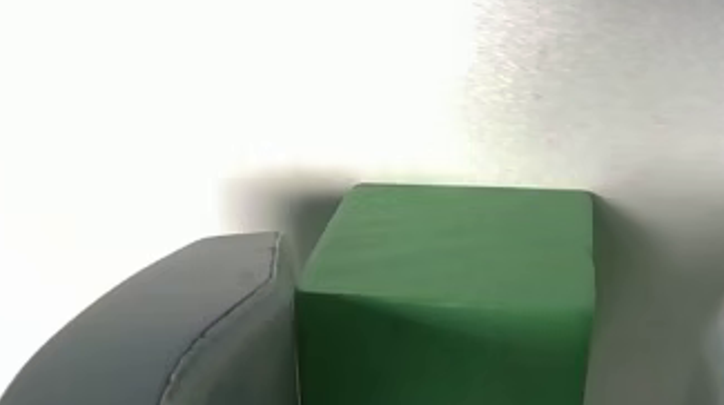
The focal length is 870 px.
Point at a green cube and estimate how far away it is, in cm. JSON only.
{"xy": [446, 299], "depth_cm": 11.4}
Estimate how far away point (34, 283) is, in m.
0.183
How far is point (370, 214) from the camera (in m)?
0.136
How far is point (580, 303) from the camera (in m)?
0.111
